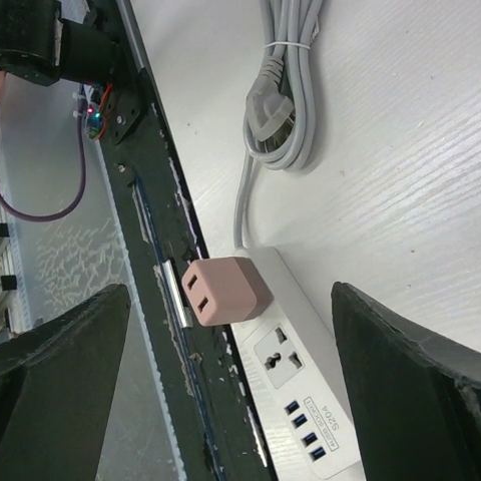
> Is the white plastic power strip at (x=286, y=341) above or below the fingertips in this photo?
below
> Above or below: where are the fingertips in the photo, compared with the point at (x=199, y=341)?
above
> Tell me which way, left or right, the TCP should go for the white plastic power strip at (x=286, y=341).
right
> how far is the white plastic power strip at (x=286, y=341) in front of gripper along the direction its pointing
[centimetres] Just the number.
4.9
